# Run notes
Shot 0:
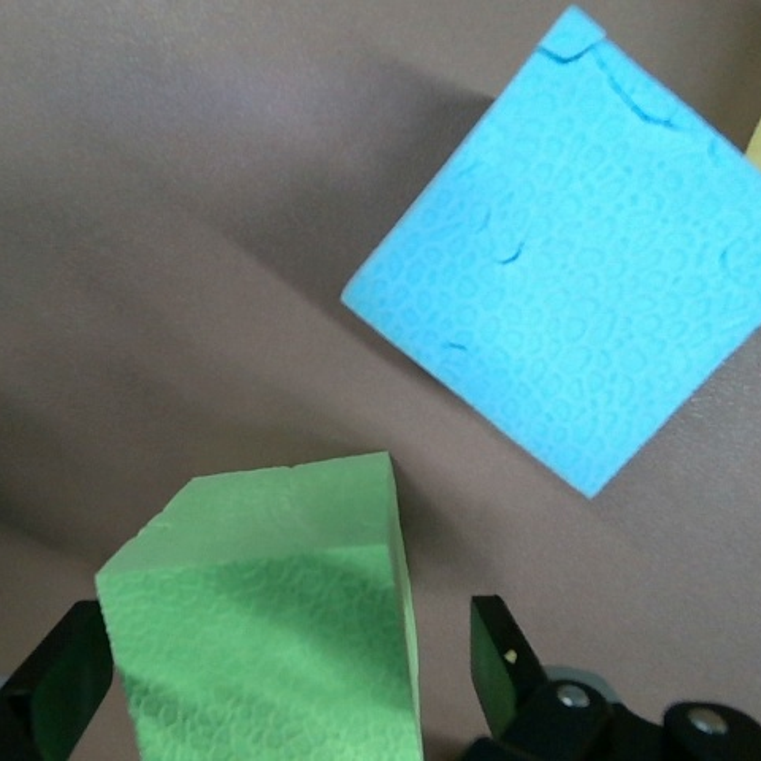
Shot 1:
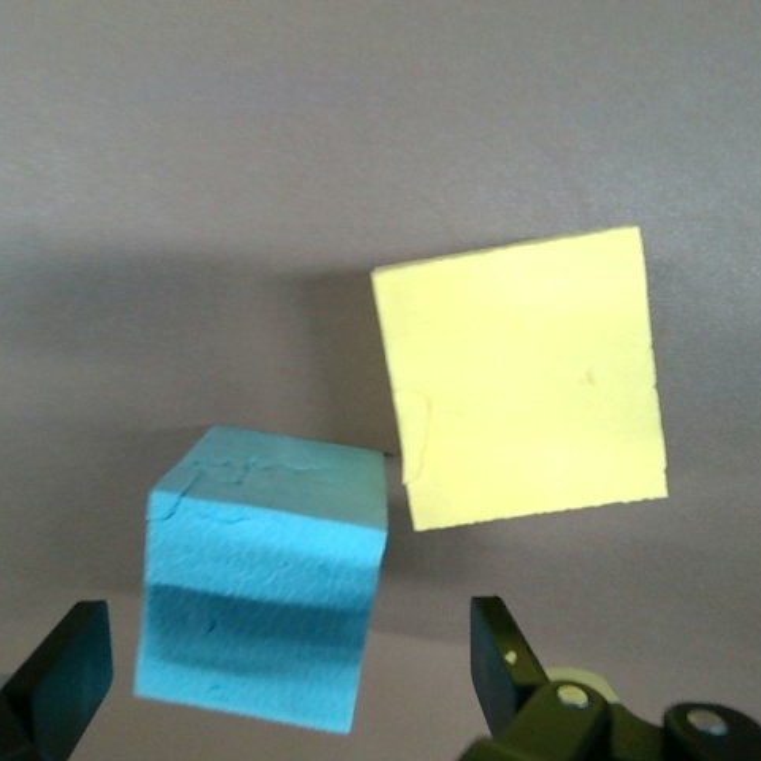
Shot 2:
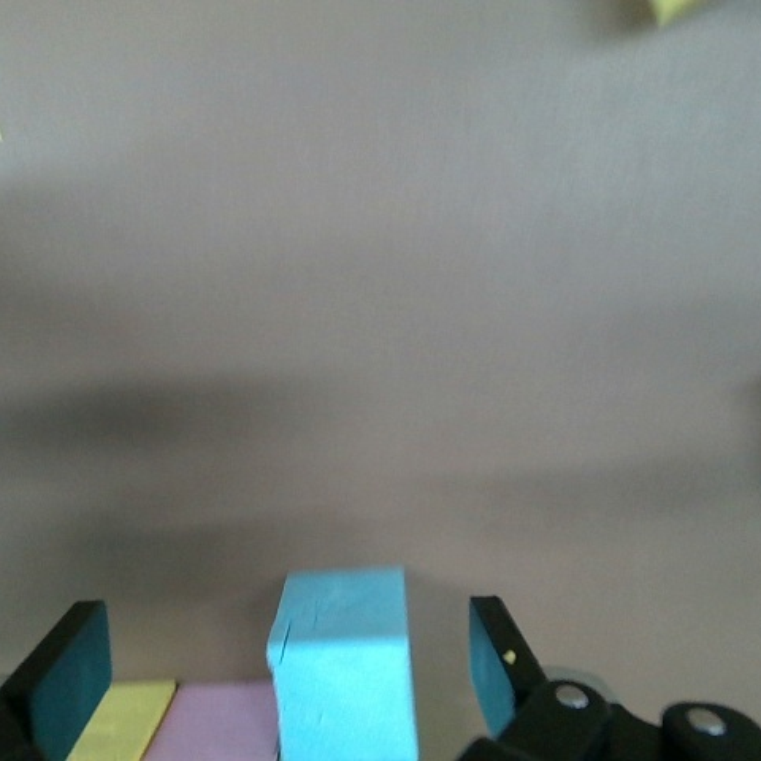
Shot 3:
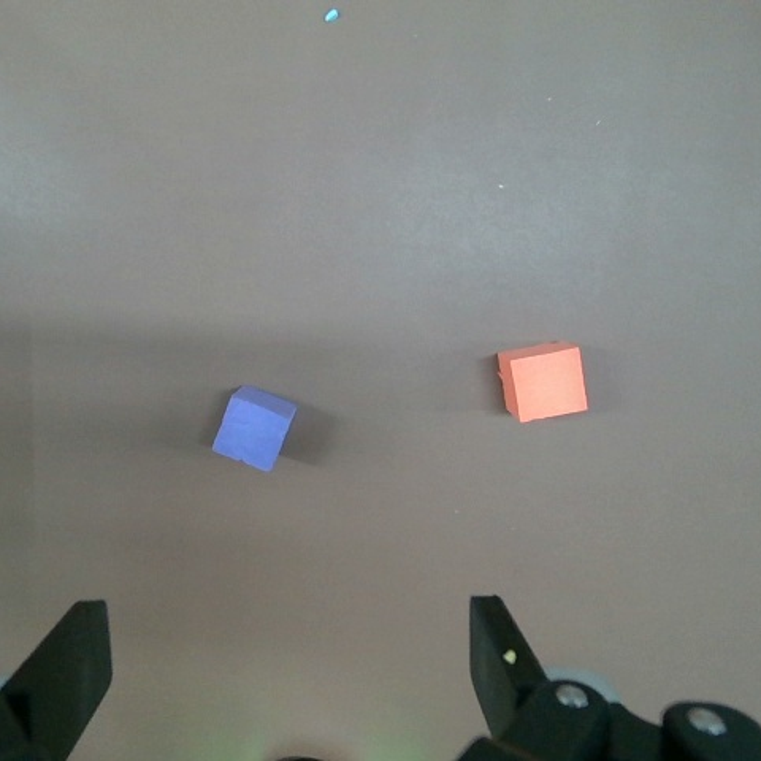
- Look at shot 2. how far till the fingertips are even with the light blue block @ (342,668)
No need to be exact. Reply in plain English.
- I'd say 7 cm.
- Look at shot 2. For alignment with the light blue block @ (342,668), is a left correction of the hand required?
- No.
